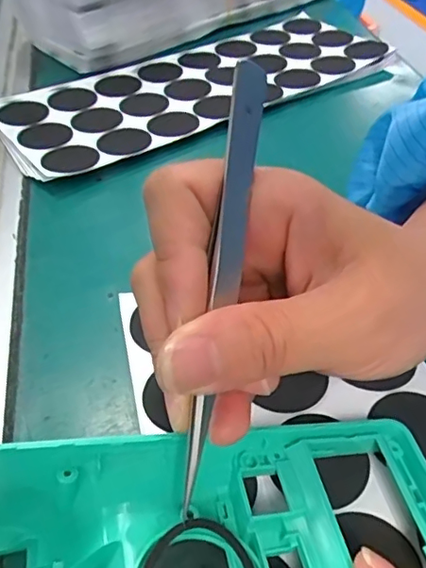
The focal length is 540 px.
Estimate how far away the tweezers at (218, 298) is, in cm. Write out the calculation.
Edge pixels: (250, 60), (189, 516)
Physical size parallel to the image plane ≈ 12.3 cm
Size in pixels = √((250 − 189)² + (516 − 60)²) = 460 px
Depth = focal length × physical size ÷ size in pixels = 540 × 12.3 ÷ 460 = 14.4 cm
